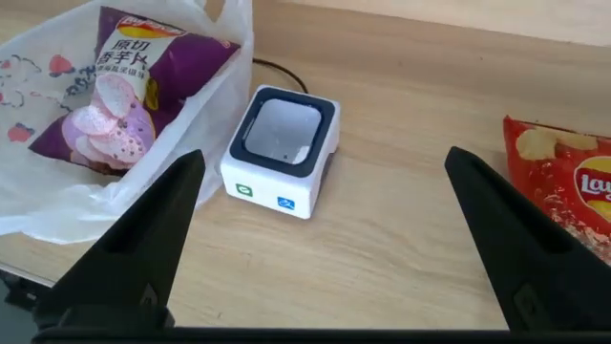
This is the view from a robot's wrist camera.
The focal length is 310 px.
pixel (403, 120) camera range (inches) = 15
measured depth of pixel (285, 267) (inches) = 12
front-most of pixel (338, 160), pixel (153, 170) = pixel (153, 170)
camera range to pixel (212, 311) (inches) = 11
nearest to cam (pixel (40, 247)|pixel (570, 216)) = pixel (570, 216)
